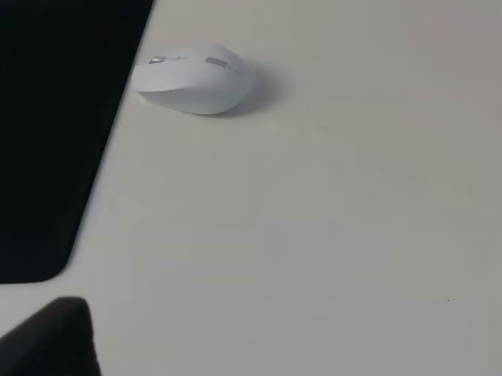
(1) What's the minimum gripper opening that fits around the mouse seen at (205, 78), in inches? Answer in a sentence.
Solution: To fit around the mouse seen at (205, 78), the fingers should spread 2.0 inches.
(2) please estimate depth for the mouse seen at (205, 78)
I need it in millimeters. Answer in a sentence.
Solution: The z-distance from the camera to the mouse seen at (205, 78) is 501 millimeters.
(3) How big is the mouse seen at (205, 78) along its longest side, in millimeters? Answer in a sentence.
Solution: The actual length of the mouse seen at (205, 78) is close to 93 millimeters.
